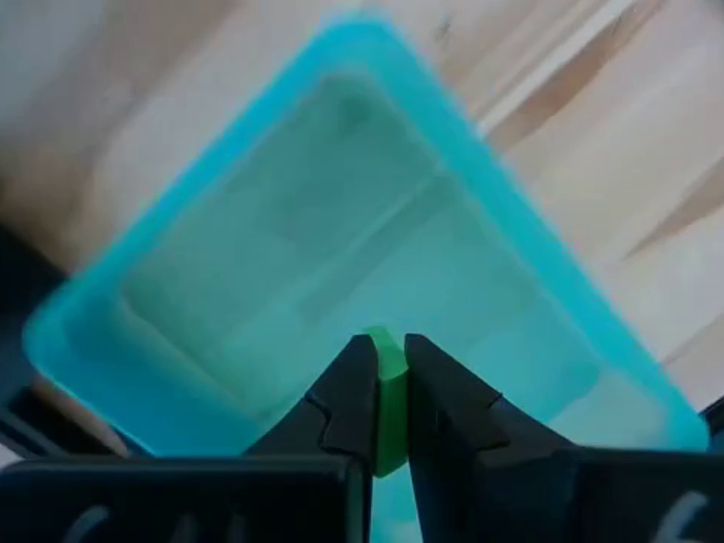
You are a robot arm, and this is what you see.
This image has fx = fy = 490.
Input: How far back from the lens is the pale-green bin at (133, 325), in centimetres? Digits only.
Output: 25.4
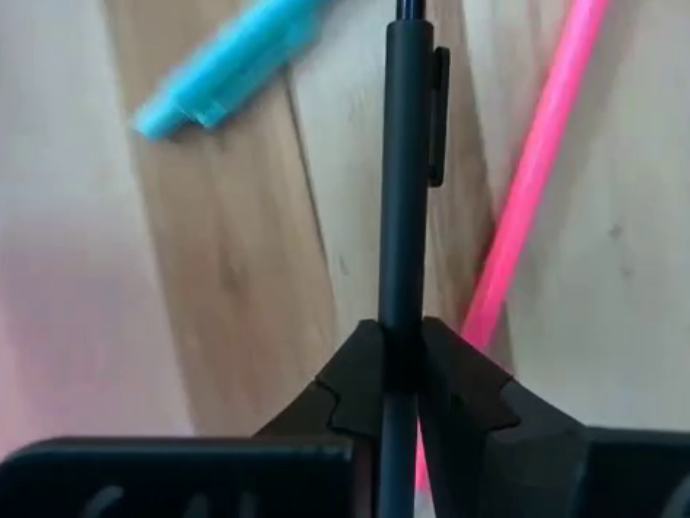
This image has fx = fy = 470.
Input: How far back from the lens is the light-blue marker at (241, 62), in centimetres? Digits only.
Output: 11.5
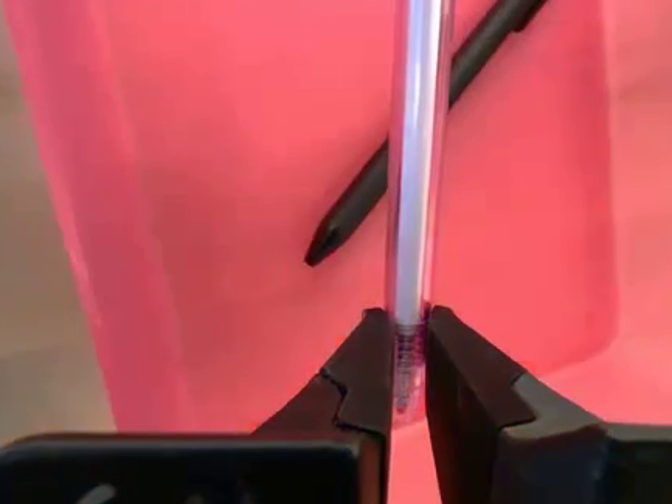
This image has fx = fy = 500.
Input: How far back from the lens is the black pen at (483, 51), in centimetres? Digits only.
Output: 15.7
